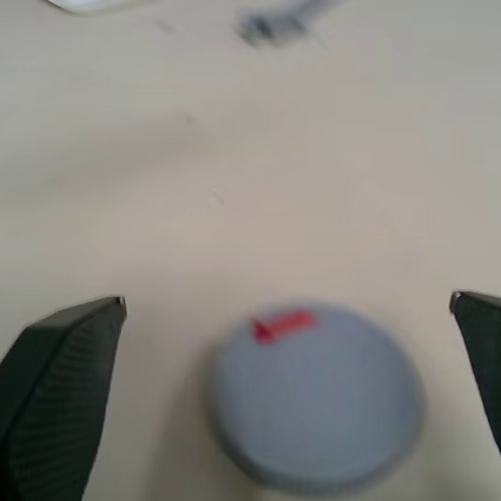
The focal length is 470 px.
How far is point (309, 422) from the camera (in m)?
0.101
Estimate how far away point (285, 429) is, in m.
0.100
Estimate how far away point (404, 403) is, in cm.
10.5
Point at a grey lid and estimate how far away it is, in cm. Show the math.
Pixel: (317, 395)
Edges: (213, 420), (417, 376)
Span in pixels = sqrt((417 - 213)^2 + (420 - 376)^2) = 209 px
True span ≈ 4.9 cm
Distance = focal length * true span / span in pixels = 470 * 4.9 / 209 = 11.0 cm
